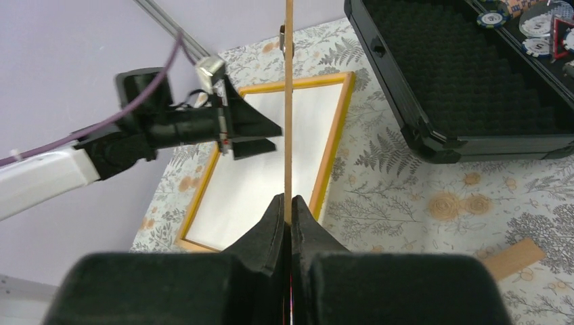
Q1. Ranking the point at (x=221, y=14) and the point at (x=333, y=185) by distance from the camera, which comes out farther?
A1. the point at (x=221, y=14)

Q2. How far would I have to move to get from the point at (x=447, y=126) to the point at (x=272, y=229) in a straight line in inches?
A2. about 11.2 inches

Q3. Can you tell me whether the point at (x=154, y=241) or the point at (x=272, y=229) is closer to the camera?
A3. the point at (x=272, y=229)

